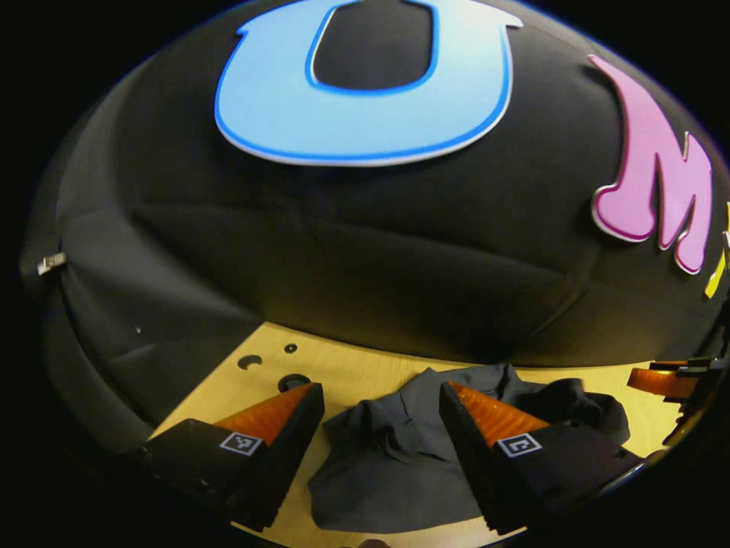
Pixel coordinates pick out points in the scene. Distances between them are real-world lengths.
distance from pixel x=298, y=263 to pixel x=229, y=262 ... 12.6 cm
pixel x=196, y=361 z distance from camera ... 43.6 cm
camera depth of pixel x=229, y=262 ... 32.1 cm
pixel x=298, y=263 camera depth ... 28.6 cm
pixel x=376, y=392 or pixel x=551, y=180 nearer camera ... pixel x=551, y=180
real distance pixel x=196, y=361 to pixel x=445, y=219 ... 59.6 cm
